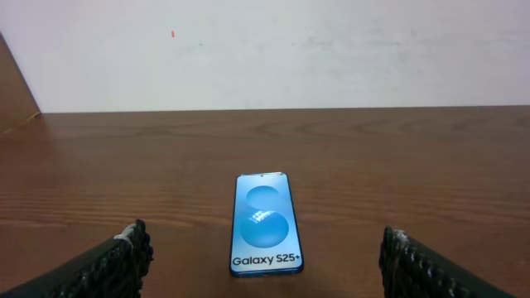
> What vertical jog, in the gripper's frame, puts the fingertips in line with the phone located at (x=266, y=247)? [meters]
0.146 m down
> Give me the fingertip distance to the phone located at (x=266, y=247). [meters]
0.201 m
